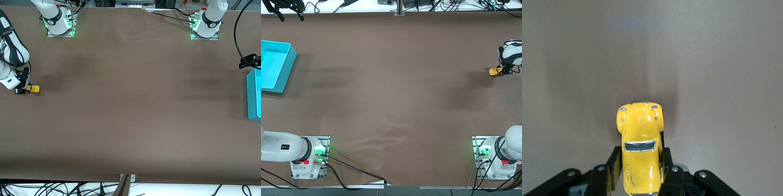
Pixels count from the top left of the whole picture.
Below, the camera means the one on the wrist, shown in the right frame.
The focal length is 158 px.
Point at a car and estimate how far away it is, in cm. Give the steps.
Position in the image: (640, 147)
Opposite edges: (621, 151), (662, 147)
Size in the image = √((662 − 621)² + (151 − 147)²) = 41 px
Real size ≈ 3.8 cm
Distance from the camera = focal length × real size / size in the image = 158 × 3.8 / 41 = 14.6 cm
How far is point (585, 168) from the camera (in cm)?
17.7
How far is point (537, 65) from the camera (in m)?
0.167
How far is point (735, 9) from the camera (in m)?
0.161
